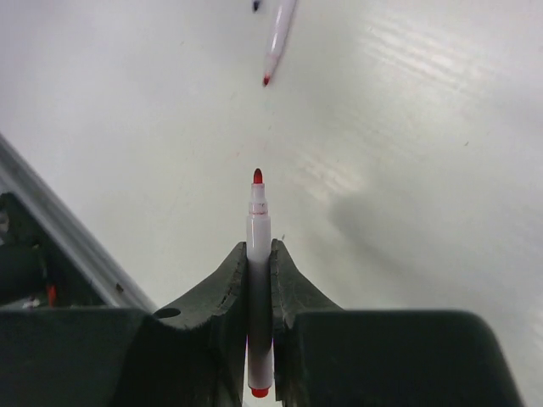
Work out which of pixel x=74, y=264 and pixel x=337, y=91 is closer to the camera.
pixel x=337, y=91
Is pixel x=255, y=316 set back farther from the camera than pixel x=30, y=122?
no
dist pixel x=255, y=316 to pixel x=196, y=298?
1.5 inches
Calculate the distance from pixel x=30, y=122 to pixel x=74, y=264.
6.7 inches
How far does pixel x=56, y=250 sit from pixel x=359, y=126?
12.6 inches
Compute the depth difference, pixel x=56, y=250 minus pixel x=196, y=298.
9.8 inches
